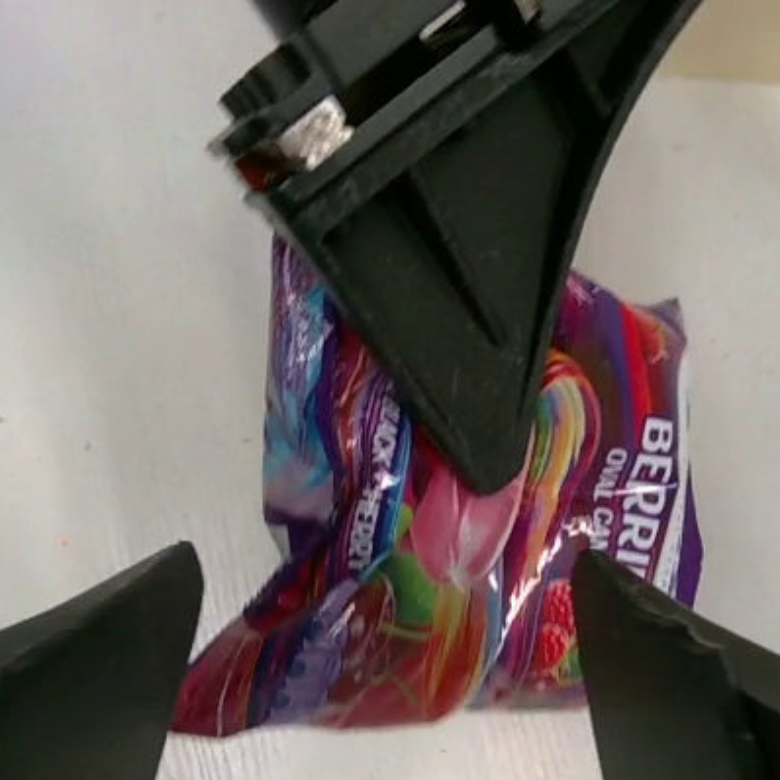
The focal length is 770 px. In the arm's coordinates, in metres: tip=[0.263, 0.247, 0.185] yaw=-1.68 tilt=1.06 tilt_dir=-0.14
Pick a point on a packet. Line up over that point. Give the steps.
Packet: at (414, 606)
Where the gripper would land: (384, 571)
Gap right in the picture ≈ 0.007 m
Gap up in the picture ≈ -0.006 m
Picture right, in the arm's axes = (cos(yaw), sin(yaw)) = (cos(-1.68), sin(-1.68)) = (-0.109, -0.994)
Picture up, in the arm's axes = (-sin(yaw), cos(yaw)) = (0.994, -0.109)
Move = gap right × picture right + gap up × picture up = 0.007 × (-0.109, -0.994) + (-0.006) × (0.994, -0.109) = (-0.007, -0.006) m
Target = tip + move = (0.263, 0.247) + (-0.007, -0.006) = (0.256, 0.241) m
Distance to move = √((-0.007)² + (-0.006)²) = 0.009 m
Lined up before moving (within 0.02 m)? 0.009 < 0.02, so yes
